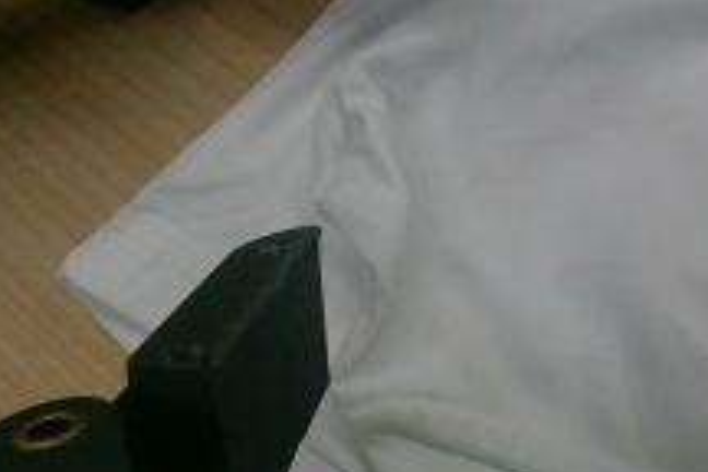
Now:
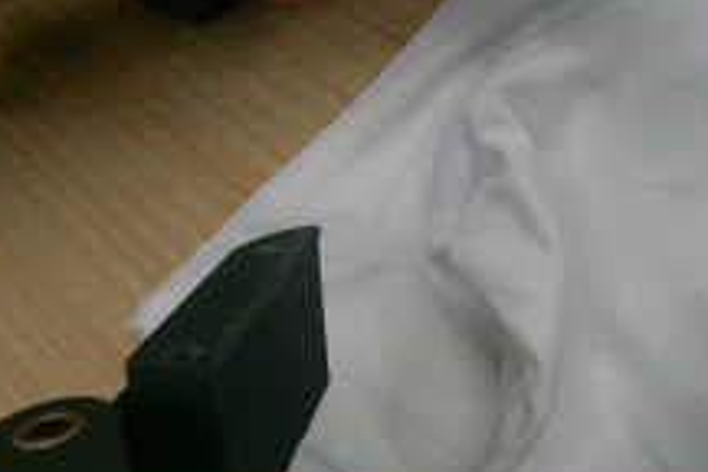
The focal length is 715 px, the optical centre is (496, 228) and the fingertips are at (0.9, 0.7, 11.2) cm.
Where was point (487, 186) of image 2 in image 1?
[354, 146]
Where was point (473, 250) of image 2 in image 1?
[342, 199]
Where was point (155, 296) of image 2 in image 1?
[79, 250]
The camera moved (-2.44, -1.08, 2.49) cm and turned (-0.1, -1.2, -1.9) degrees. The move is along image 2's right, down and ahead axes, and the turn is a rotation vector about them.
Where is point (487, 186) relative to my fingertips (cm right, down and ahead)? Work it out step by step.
Same point in image 1: (354, 146)
Lens distortion: small
With the camera's turn undone = (354, 146) rotated by (0.1, 1.2, 1.9) degrees = (372, 141)
Shift in x = 372 - 487 = -115 px
Pixels from centre = 372 - 496 = -124 px
Depth = (focal length · move right - pixels from centre · move ahead) / shift = (715 · (-2.44) - (-124) · 2.49) / (-115) = (-1744.6 - (-308.76)) / (-115) = -1435.84 / (-115) = 12.5 cm
Right of the camera = (x - centre x) · depth / focal length = (487 - 496) · 12.5 / 715 = -0.2 cm
Down from the camera = (y - centre y) · depth / focal length = (186 - 228) · 12.5 / 715 = -0.7 cm
Offset = (right, down, depth) - fingertips = (-0.2, -0.7, 12.5) - (0.9, 0.7, 11.2) = (-1.1, -1.4, 1.3) cm
Between the fingers? no
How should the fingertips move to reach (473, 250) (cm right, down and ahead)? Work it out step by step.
Same point in image 1: (342, 199)
Lens distortion: small
With the camera's turn undone = (342, 199) rotated by (0.1, 1.2, 1.9) degrees = (359, 193)
Shift in x = 359 - 473 = -114 px
Pixels from centre = 359 - 496 = -137 px
Depth = (focal length · move right - pixels from centre · move ahead) / shift = (715 · (-2.44) - (-137) · 2.49) / (-114) = (-1744.6 - (-341.13)) / (-114) = -1403.47 / (-114) = 12.3 cm
Right of the camera = (x - centre x) · depth / focal length = (473 - 496) · 12.3 / 715 = -0.4 cm
Down from the camera = (y - centre y) · depth / focal length = (250 - 228) · 12.3 / 715 = 0.4 cm
Offset = (right, down, depth) - fingertips = (-0.4, 0.4, 12.3) - (0.9, 0.7, 11.2) = (-1.3, -0.3, 1.1) cm
Between the fingers? maybe
